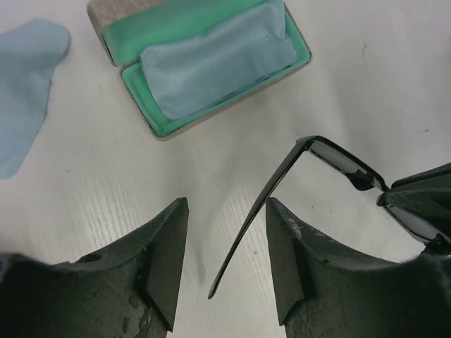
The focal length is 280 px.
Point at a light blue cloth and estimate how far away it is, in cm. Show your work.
Position in the image: (196, 72)
Endpoints: (150, 88), (286, 35)
Size in pixels = sqrt((286 - 150)^2 + (88 - 35)^2) = 146 px
Actual size ≈ 13.2 cm
Distance = focal length * actual size / size in pixels = 280 * 13.2 / 146 = 25.3 cm
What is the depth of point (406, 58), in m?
0.294
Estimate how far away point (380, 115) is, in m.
0.284
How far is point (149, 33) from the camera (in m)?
0.188
